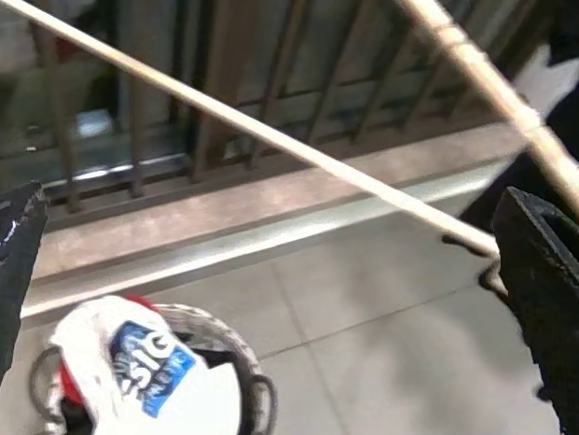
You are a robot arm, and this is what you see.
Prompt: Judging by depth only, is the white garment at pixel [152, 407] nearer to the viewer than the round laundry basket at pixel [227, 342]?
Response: Yes

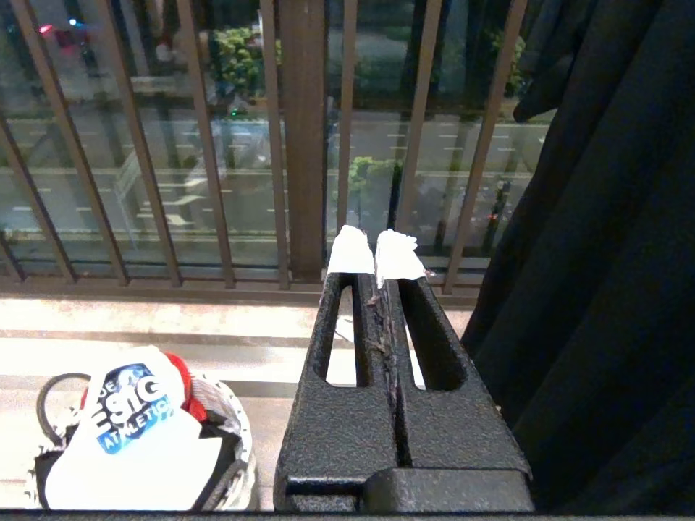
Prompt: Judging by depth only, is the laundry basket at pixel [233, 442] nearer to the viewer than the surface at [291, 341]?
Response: Yes

